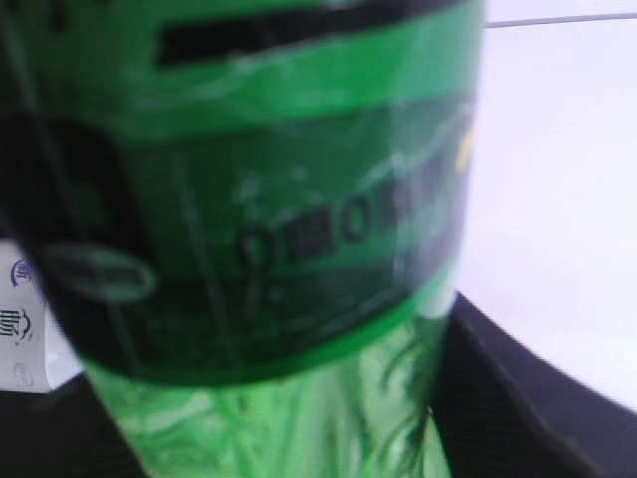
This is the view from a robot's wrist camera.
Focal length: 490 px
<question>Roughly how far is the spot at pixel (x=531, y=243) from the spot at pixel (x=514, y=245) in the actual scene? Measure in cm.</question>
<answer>1.3 centimetres</answer>
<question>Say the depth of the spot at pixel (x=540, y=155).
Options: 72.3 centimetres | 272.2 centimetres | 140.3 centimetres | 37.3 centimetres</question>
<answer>37.3 centimetres</answer>
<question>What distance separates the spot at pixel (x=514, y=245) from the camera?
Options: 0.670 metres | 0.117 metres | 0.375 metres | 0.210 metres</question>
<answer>0.375 metres</answer>
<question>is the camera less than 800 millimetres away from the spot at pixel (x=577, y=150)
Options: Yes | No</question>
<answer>Yes</answer>
